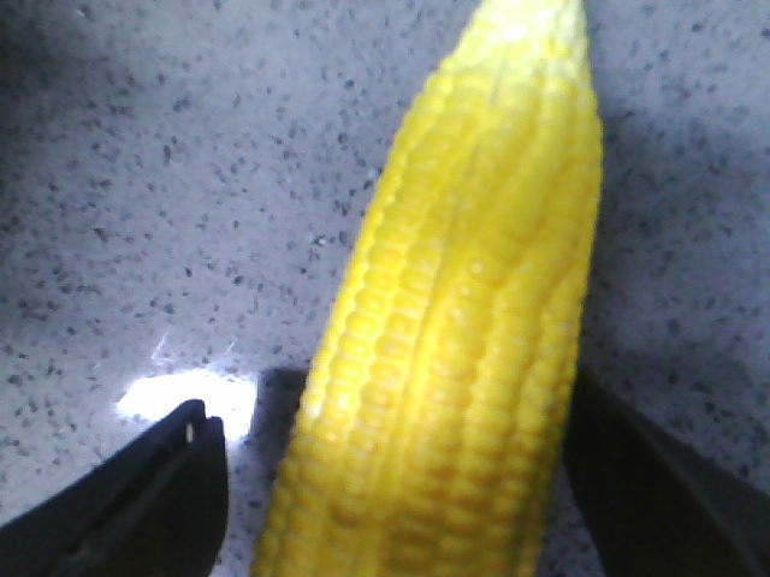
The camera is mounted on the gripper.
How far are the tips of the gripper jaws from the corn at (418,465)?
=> 23 mm.
